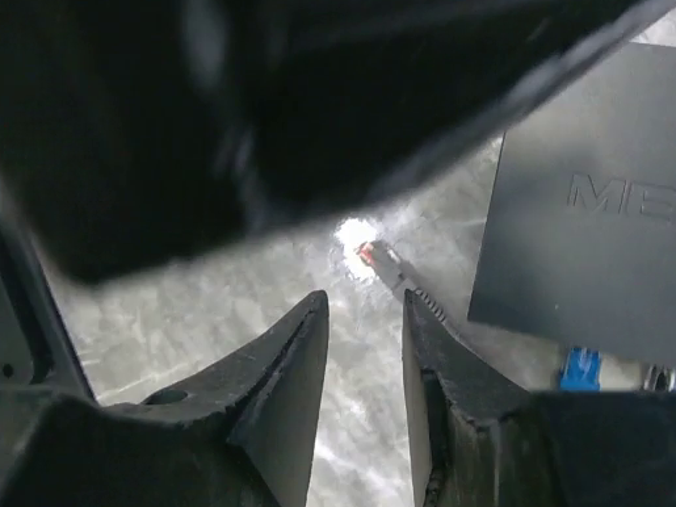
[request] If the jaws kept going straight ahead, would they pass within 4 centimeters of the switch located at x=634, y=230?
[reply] No.
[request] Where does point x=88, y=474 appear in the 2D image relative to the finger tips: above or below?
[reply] Point x=88, y=474 appears below the finger tips in the 2D image.
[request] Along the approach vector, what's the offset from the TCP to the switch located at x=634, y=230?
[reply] About 2.6 centimeters, forward only.
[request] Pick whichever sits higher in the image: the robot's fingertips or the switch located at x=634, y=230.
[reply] In the image, the switch located at x=634, y=230 appears higher than the robot's fingertips.
